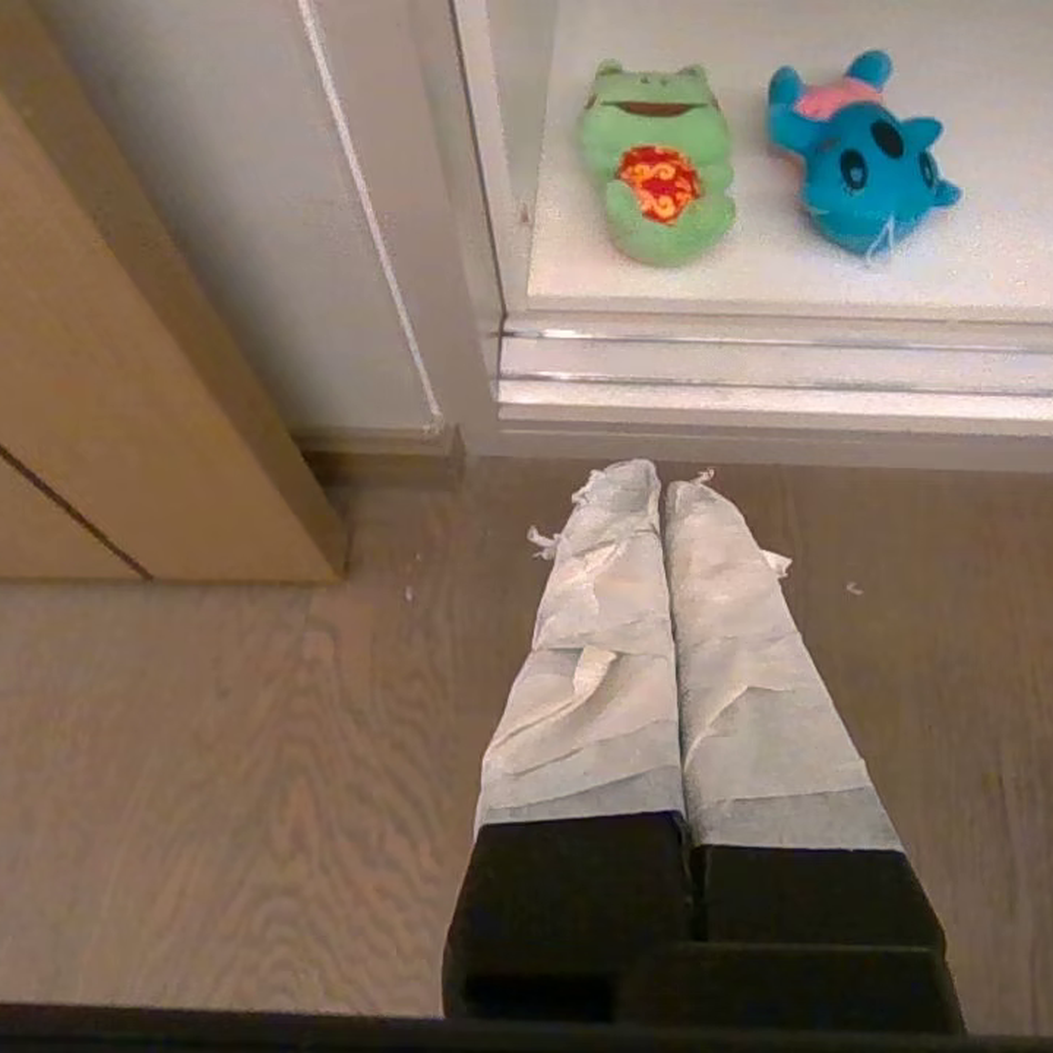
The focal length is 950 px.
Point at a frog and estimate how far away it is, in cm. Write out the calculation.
Location: (654, 129)
Edge pixels: (649, 70), (663, 266)
Apparent span = sqrt((663 - 649)^2 + (266 - 70)^2) = 196 px
Physical span ≈ 16.4 cm
Distance = focal length * physical span / apparent span = 950 * 16.4 / 196 = 79.5 cm
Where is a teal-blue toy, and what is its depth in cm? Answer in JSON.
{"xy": [875, 187], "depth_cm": 71.7}
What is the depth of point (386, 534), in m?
0.78
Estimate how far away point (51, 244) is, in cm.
39.6
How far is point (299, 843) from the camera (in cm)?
68.5
